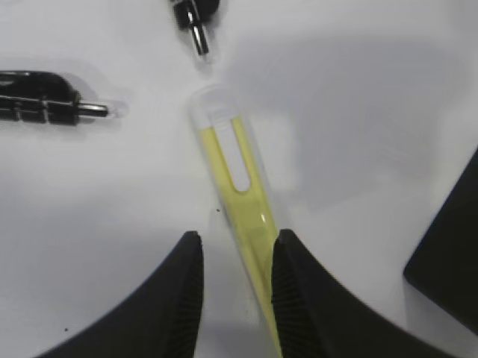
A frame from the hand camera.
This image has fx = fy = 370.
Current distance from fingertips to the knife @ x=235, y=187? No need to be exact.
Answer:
About 19 millimeters straight-line.
